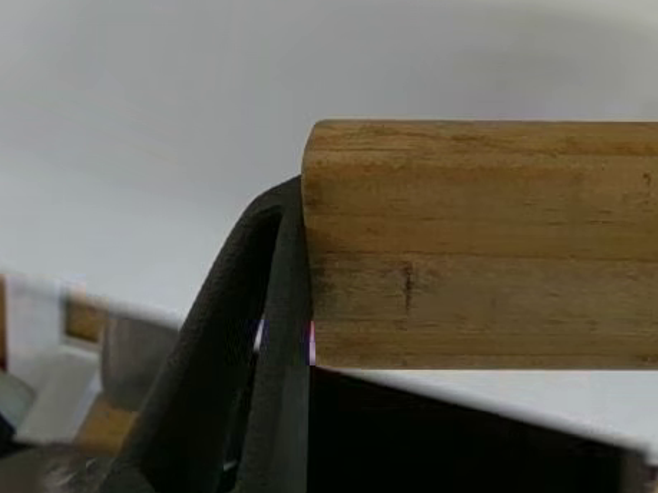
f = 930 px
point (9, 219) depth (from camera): 0.223 m.
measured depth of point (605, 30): 0.177 m.
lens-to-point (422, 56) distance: 0.186 m.
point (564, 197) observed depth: 0.123 m.
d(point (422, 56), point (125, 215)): 0.078 m.
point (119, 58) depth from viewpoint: 0.199 m.
